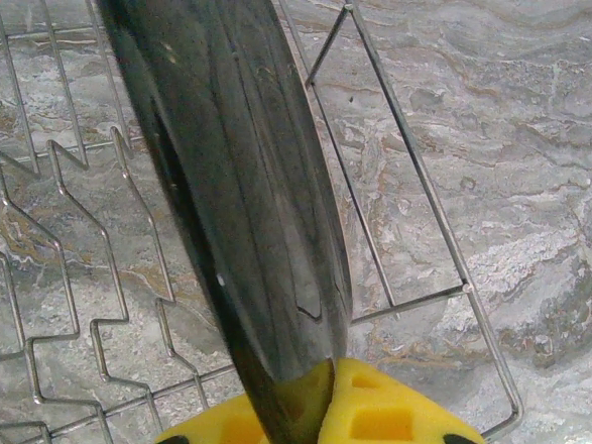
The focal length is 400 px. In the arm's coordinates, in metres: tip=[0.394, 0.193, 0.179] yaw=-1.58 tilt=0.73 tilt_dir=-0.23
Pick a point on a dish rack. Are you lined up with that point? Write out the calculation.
Dish rack: pixel (8, 167)
Where the gripper would land if lowered vertically: (263, 367)
Error right in the image ≈ -0.159 m
Error up in the image ≈ 0.122 m
Image right, in the arm's axes = (cos(yaw), sin(yaw)) = (cos(-1.58), sin(-1.58)) = (-0.009, -1.000)
Image up, in the arm's axes = (-sin(yaw), cos(yaw)) = (1.000, -0.009)
Move = error right × image right + error up × image up = -0.159 × (-0.009, -1.000) + 0.122 × (1.000, -0.009) = (0.123, 0.158) m
Target = tip + move = (0.394, 0.193) + (0.123, 0.158) = (0.517, 0.351) m
Distance to move = √(0.123² + 0.158²) = 0.200 m
Lined up (within 0.02 m)? 0.200 ≥ 0.02, so no
